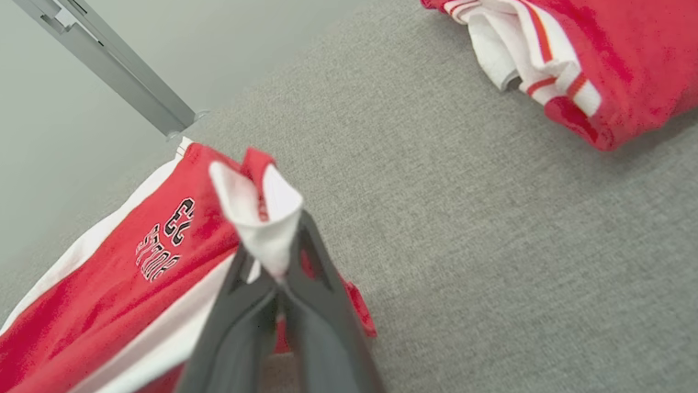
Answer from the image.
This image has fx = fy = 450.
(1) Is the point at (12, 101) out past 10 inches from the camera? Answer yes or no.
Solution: yes
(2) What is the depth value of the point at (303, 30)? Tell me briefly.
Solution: That's 27.2 inches.
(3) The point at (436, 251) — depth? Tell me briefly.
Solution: About 8.3 inches from the camera.
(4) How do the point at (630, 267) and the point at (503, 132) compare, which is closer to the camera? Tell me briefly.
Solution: It's the point at (630, 267).
